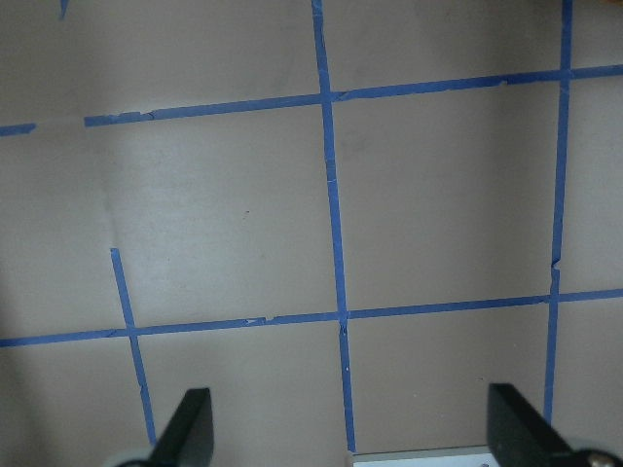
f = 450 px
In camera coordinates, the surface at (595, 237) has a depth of 19.1 in.
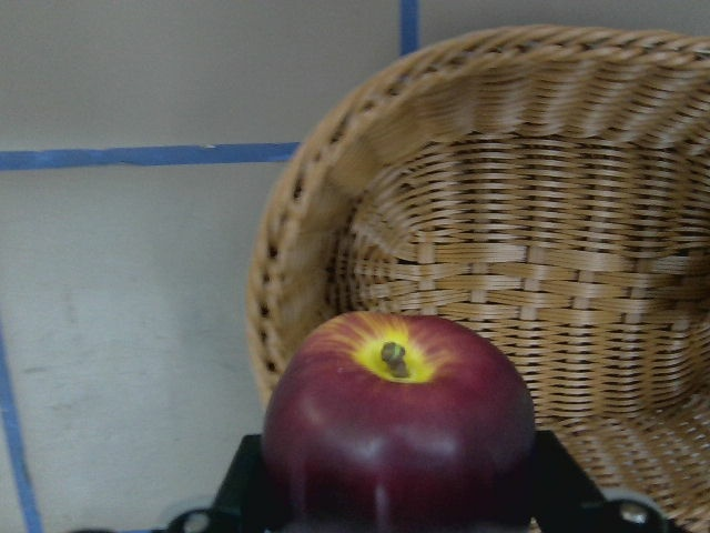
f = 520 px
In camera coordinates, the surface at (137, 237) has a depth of 11.1 in.
